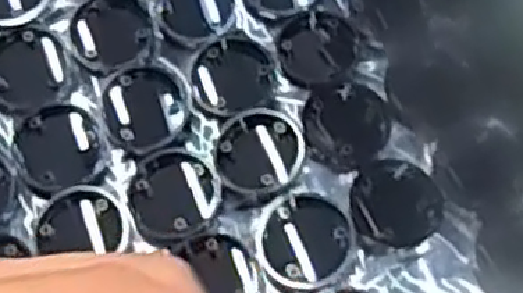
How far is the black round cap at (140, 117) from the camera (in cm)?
32.1
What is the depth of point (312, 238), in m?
0.29
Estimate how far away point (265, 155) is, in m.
0.30
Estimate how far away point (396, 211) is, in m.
0.29
